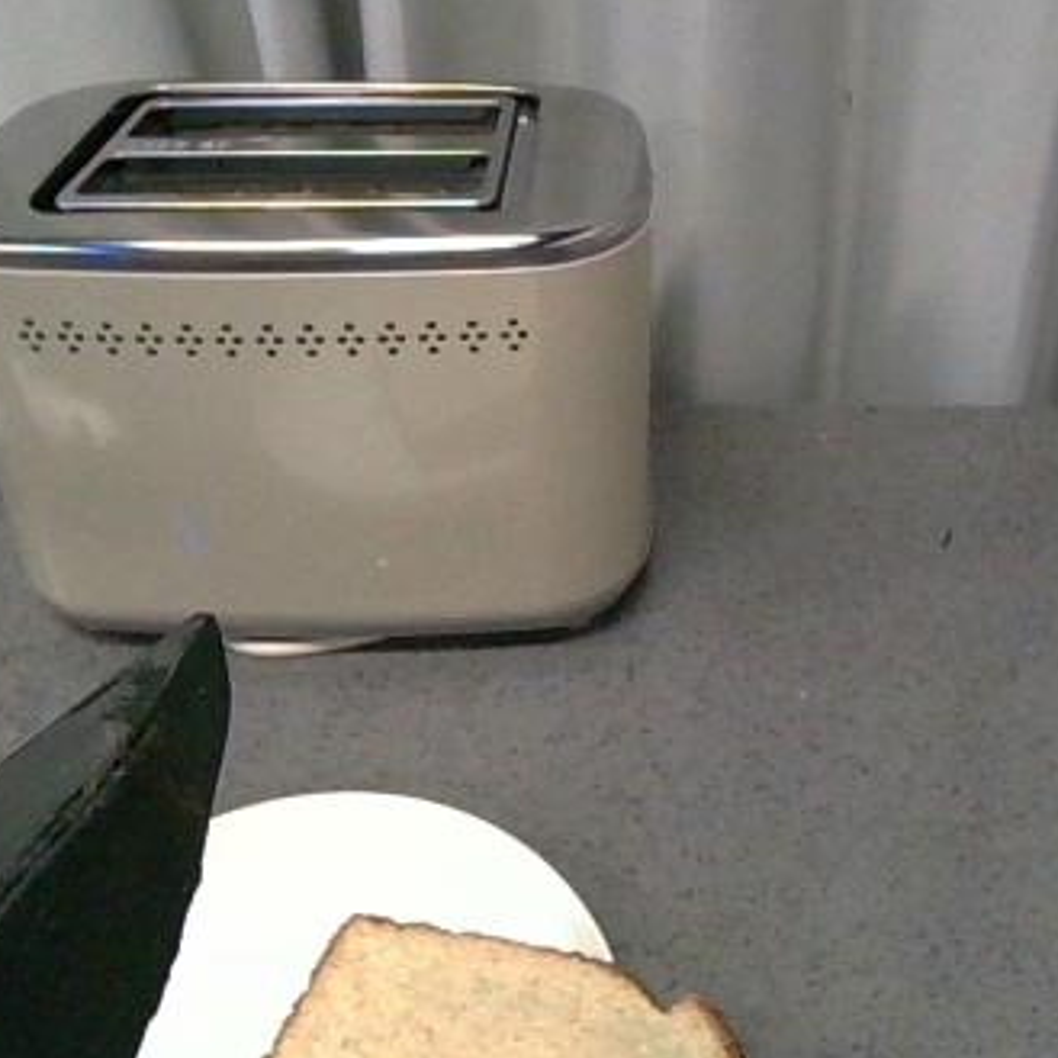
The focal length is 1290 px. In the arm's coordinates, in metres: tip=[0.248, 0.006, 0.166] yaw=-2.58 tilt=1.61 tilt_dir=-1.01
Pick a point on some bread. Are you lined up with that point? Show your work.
Bread: pixel (509, 1040)
Going straight down, the gripper lands: below the picture
Offset right in the picture ≈ -0.046 m
Offset up in the picture ≈ 0.139 m
Picture right, in the arm's axes = (cos(yaw), sin(yaw)) = (cos(-2.58), sin(-2.58)) = (-0.846, -0.533)
Picture up, in the arm's axes = (-sin(yaw), cos(yaw)) = (0.533, -0.846)
Move = offset right × picture right + offset up × picture up = -0.046 × (-0.846, -0.533) + 0.139 × (0.533, -0.846) = (0.113, -0.093) m
Goal = tip + move = (0.248, 0.006) + (0.113, -0.093) = (0.361, -0.087) m
Length of the move = √(0.113² + (-0.093)²) = 0.146 m
Lined up (within 0.02 m)? 0.146 ≥ 0.02, so no
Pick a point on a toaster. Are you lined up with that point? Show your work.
Toaster: pixel (297, 384)
Going straight down, the gripper lands: below the picture
Offset right in the picture ≈ -0.121 m
Offset up in the picture ≈ 0.297 m
Picture right, in the arm's axes = (cos(yaw), sin(yaw)) = (cos(-2.58), sin(-2.58)) = (-0.846, -0.533)
Picture up, in the arm's axes = (-sin(yaw), cos(yaw)) = (0.533, -0.846)
Move = offset right × picture right + offset up × picture up = -0.121 × (-0.846, -0.533) + 0.297 × (0.533, -0.846) = (0.261, -0.187) m
Goal = tip + move = (0.248, 0.006) + (0.261, -0.187) = (0.509, -0.181) m
Length of the move = √(0.261² + (-0.187)²) = 0.321 m
Lined up (within 0.02 m)? 0.321 ≥ 0.02, so no
